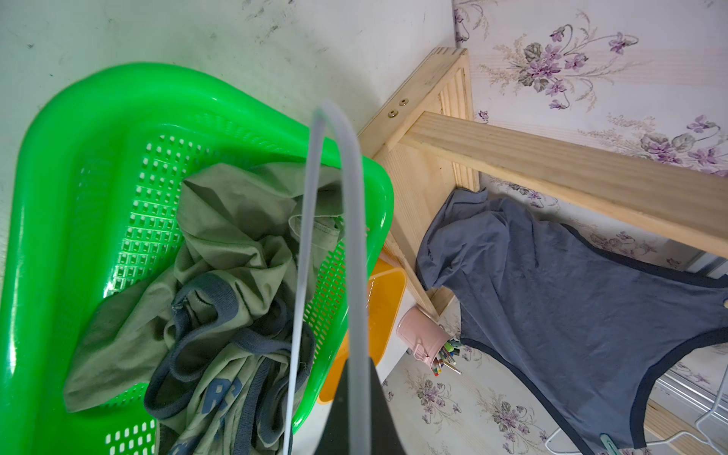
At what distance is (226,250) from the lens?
227mm

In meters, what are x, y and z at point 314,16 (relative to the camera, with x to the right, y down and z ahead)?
(-0.044, -0.191, 0.250)

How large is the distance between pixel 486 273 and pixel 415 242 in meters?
0.18

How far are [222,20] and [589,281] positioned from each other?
0.65 metres

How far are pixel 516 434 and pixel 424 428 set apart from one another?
0.24m

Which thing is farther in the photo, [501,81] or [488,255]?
[488,255]

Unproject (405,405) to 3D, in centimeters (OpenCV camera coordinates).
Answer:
(14.5, 53.2, 80.3)

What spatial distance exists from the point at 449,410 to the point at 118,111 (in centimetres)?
93.5

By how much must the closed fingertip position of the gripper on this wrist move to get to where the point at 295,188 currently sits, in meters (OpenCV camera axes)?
(-0.061, -0.083, 0.148)

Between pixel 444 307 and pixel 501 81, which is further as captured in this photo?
pixel 444 307

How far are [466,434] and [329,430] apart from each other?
2.893ft

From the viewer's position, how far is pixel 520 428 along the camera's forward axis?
685 millimetres

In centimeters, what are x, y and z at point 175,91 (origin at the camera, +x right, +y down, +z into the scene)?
(-9.5, -6.5, 13.2)

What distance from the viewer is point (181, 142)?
0.715 feet

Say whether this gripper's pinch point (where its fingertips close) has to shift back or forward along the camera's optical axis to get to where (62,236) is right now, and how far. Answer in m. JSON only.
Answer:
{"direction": "forward", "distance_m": 0.034}

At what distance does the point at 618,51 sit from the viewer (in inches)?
12.24

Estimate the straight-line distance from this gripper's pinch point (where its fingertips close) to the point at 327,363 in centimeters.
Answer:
25.8

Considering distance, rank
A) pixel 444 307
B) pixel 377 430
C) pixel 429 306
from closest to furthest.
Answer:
pixel 377 430, pixel 429 306, pixel 444 307

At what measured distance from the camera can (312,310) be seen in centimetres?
33.6

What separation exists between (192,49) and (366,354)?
0.25 meters

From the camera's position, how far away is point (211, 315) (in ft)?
0.81

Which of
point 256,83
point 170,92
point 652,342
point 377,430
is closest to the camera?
point 377,430

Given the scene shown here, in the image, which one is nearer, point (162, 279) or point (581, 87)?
point (162, 279)

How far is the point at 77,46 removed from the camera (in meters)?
0.17

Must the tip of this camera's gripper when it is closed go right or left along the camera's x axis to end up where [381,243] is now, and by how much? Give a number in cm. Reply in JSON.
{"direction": "right", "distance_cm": 2.5}

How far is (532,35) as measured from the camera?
1.162ft

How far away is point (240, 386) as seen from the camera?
245 mm
